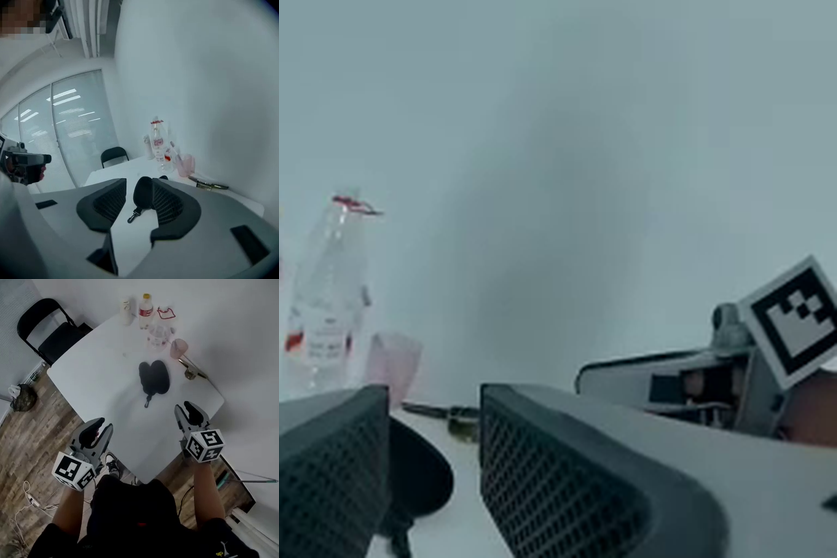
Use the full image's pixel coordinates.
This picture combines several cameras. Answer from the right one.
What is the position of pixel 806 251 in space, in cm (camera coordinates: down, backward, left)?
(-3.4, -70.8, -43.7)

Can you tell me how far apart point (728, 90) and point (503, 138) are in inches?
15.05

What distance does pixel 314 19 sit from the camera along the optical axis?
471 millimetres

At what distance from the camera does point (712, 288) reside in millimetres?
680

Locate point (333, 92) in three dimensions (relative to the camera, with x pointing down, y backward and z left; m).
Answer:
(-0.279, -0.502, 0.331)

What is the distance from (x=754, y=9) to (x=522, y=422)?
79.8 centimetres

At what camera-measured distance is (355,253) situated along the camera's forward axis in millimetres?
503

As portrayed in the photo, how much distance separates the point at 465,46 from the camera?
532 millimetres

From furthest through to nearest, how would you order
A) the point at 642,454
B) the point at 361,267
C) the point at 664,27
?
the point at 664,27 → the point at 361,267 → the point at 642,454

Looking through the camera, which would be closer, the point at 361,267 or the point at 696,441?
the point at 696,441

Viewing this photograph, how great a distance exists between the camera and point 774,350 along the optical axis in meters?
0.27

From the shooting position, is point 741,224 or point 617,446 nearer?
point 617,446

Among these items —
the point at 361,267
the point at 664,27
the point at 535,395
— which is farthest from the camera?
the point at 664,27

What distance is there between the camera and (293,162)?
1.668ft

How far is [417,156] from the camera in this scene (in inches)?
21.61

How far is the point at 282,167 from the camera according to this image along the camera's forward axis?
506 mm

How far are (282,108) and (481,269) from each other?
407 mm

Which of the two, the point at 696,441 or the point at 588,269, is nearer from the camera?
the point at 696,441

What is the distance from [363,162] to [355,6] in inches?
10.26

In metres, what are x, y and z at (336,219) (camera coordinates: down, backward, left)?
(-0.070, -0.460, 0.279)

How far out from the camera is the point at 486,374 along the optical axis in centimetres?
63.5

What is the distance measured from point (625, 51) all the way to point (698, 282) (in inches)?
14.90

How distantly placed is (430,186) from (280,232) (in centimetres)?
25.0
